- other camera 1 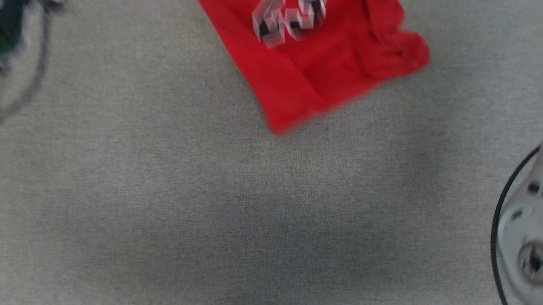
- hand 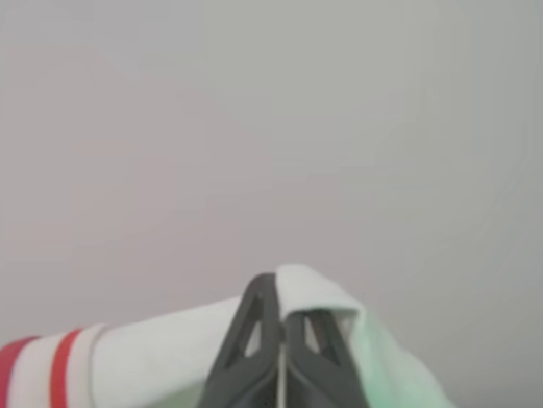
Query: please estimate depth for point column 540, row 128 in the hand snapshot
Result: Around 0.318 metres.
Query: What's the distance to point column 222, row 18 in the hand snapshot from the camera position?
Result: Its depth is about 0.302 metres.
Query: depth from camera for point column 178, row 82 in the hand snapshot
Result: Point column 178, row 82 in the hand snapshot sits about 0.321 metres away.
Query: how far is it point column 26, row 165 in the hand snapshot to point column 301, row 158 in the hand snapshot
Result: Around 0.192 metres, point to point.
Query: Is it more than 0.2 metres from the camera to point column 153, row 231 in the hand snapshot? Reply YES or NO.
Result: YES.
